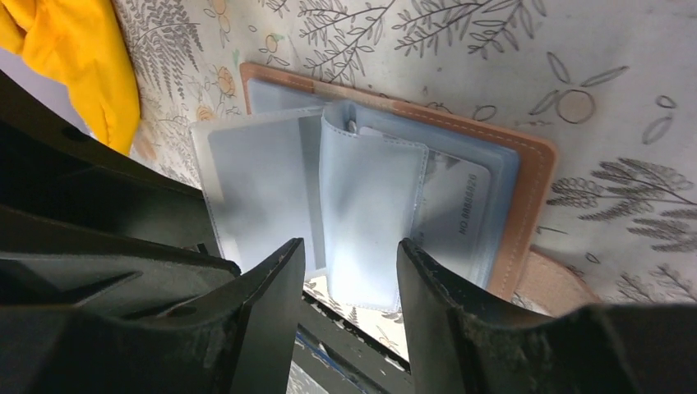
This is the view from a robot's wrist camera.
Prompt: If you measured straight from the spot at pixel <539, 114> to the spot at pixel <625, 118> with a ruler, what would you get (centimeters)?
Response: 2

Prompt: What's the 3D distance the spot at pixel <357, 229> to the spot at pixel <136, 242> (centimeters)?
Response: 9

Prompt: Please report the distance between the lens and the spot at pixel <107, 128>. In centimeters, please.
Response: 35

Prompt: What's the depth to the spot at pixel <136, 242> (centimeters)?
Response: 13

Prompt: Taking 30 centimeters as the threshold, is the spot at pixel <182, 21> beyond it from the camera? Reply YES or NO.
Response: NO

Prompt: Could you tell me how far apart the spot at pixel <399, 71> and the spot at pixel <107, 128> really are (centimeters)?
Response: 34

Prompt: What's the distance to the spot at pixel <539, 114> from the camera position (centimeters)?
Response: 10

